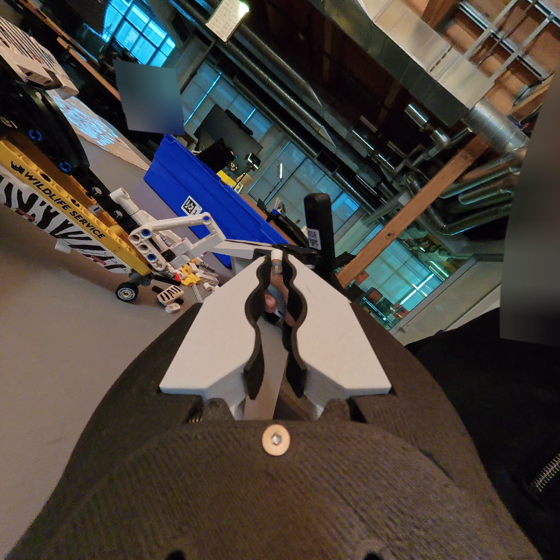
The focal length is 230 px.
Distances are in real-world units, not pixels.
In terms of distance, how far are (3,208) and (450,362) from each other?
446 mm

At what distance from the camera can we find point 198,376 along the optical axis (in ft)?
0.220

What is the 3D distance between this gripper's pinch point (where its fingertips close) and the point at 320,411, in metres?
0.096

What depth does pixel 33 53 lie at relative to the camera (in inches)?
6.09

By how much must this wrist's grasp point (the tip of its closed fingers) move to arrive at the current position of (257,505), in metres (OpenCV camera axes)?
(-0.004, 0.054, -0.111)

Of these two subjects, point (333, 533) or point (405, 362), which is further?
point (405, 362)

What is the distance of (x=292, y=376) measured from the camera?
3.07 inches

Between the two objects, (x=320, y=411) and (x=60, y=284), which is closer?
(x=320, y=411)

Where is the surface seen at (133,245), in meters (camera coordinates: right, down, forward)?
(-0.101, -0.023, 0.161)

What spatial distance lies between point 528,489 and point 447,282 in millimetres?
4144

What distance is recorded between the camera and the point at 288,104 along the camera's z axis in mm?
4941

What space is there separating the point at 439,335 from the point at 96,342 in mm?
401

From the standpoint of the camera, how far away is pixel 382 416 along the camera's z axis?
58mm

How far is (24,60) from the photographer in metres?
0.133

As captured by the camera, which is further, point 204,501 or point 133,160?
point 133,160

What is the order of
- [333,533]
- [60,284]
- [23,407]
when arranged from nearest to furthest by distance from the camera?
[333,533] → [23,407] → [60,284]

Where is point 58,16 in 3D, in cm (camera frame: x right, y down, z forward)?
(-298.8, -354.6, 316.5)

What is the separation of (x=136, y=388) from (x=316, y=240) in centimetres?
31.4

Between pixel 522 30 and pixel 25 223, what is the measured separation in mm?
3649

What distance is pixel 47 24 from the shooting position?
101.64 inches

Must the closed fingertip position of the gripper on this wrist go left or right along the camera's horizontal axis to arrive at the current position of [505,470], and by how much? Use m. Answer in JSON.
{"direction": "right", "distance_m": 0.171}

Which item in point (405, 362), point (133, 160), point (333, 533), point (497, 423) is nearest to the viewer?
point (333, 533)

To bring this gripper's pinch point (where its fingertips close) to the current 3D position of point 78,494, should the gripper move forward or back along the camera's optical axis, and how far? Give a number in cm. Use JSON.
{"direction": "back", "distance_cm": 10.7}

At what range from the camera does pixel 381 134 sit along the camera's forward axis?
398.0 cm

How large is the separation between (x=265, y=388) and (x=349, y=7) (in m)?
3.184

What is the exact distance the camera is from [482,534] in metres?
0.039

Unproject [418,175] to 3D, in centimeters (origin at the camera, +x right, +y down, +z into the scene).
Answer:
(217.6, -164.5, 368.6)
